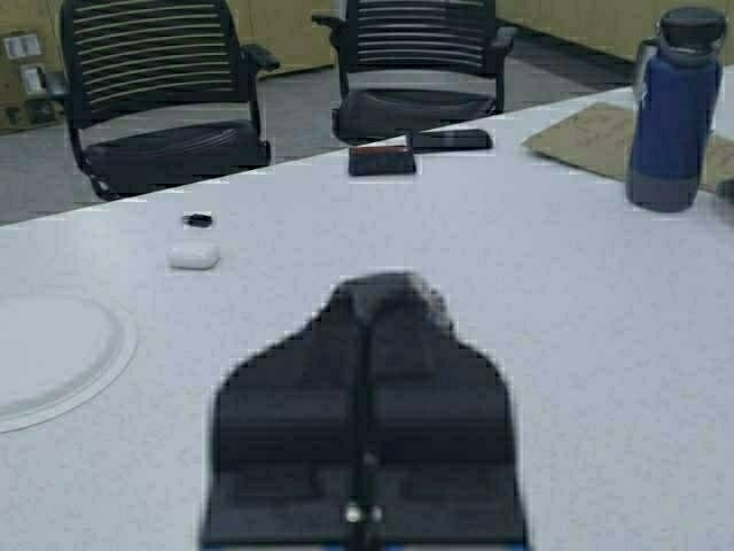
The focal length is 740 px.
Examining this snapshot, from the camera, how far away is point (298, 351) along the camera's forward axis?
124 millimetres

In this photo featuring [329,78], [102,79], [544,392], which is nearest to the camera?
[544,392]

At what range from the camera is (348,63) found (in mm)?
2053

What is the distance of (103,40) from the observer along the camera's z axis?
1.771 metres

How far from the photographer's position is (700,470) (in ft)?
1.784

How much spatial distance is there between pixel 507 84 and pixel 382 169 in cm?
296.1

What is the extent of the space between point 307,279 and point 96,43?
1.283m

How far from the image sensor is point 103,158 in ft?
5.968

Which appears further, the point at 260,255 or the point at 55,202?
the point at 55,202

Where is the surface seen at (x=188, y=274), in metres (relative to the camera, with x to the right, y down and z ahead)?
(-0.219, 0.018, 0.799)

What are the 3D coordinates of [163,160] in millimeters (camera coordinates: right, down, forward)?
(-555, -239, 1799)

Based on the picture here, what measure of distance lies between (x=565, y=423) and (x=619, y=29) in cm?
374.6

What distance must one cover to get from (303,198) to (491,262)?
277mm

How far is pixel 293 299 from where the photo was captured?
75.3cm

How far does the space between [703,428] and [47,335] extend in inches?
23.25

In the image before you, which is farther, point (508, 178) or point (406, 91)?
point (406, 91)

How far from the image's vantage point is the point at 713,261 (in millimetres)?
794

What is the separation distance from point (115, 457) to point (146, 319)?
7.26 inches

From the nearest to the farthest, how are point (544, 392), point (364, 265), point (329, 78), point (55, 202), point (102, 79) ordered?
point (544, 392), point (364, 265), point (102, 79), point (55, 202), point (329, 78)

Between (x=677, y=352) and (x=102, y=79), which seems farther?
(x=102, y=79)

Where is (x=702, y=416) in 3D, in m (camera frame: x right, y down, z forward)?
(0.251, 0.128, 0.592)

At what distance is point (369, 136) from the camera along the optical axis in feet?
6.540

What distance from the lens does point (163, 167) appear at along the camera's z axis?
1.784 meters
